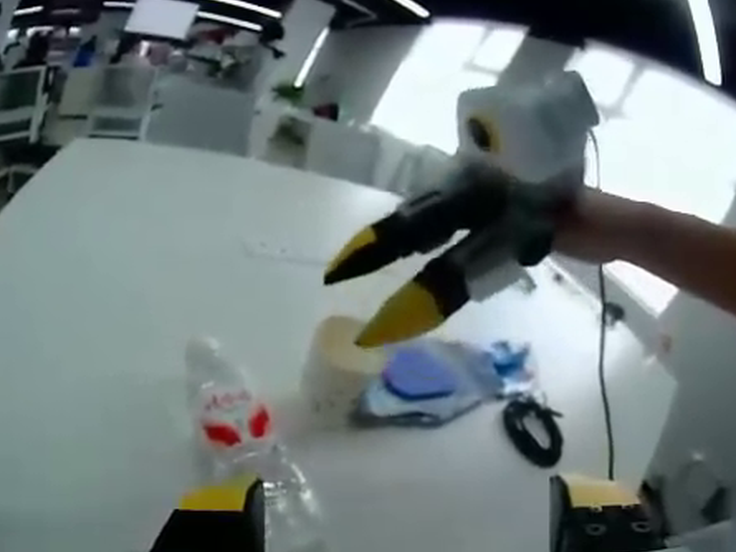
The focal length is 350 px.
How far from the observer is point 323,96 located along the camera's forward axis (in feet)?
16.244

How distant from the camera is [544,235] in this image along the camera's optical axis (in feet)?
0.605

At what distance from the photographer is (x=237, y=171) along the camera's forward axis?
2.703 feet

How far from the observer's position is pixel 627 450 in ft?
1.497

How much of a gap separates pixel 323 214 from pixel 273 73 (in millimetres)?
4911

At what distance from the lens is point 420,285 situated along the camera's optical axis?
0.192 m

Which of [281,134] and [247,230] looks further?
[281,134]

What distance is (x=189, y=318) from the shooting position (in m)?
0.335

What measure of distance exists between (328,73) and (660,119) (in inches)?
184.10

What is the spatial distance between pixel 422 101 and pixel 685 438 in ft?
13.241

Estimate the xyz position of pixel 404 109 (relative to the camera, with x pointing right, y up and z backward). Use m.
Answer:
(0.398, 2.045, -3.931)

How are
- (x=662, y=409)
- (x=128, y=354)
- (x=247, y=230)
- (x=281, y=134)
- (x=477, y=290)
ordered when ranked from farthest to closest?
(x=281, y=134)
(x=662, y=409)
(x=247, y=230)
(x=128, y=354)
(x=477, y=290)

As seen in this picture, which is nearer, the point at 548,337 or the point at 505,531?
the point at 505,531

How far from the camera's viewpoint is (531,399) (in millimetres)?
457

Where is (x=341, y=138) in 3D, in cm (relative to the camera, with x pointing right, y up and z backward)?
(-14.0, 69.5, -166.1)

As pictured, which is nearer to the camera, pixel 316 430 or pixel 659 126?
pixel 316 430

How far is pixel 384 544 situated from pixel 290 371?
189 millimetres

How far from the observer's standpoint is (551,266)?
1.714m

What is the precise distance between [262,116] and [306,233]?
2.734m

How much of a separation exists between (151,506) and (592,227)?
359mm

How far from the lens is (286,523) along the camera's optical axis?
0.642 ft

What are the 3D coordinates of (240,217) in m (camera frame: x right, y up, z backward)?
(-0.228, 0.111, -0.597)

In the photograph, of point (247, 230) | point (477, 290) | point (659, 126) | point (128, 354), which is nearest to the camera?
point (477, 290)
